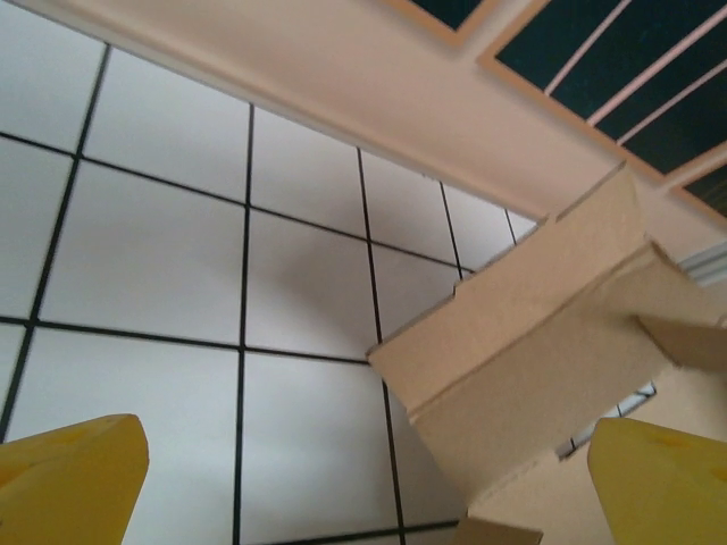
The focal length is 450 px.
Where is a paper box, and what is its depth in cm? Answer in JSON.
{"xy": [584, 315], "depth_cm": 21.6}
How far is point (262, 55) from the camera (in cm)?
34.7
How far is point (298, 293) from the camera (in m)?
0.29
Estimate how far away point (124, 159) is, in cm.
26.5
